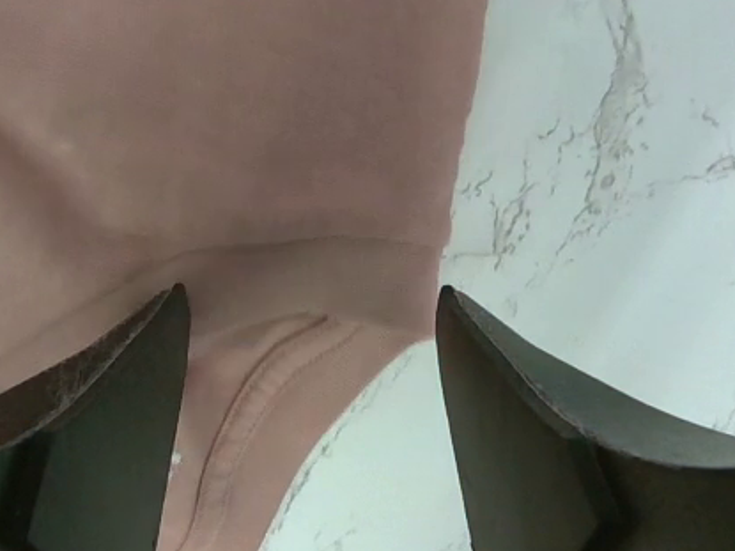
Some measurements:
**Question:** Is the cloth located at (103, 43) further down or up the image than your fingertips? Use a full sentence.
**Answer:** The cloth located at (103, 43) is further up in the image.

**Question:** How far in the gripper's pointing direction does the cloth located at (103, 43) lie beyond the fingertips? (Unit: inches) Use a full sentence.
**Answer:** The cloth located at (103, 43) lies ahead of the gripper tips, along the gripper axis, by 1.1 inches.

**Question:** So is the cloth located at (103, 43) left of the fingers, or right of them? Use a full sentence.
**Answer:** Measured against the claw, the cloth located at (103, 43) lies left.

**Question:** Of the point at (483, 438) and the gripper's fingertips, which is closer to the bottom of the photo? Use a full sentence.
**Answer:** The point at (483, 438) is closer to the bottom edge than the gripper's fingertips.

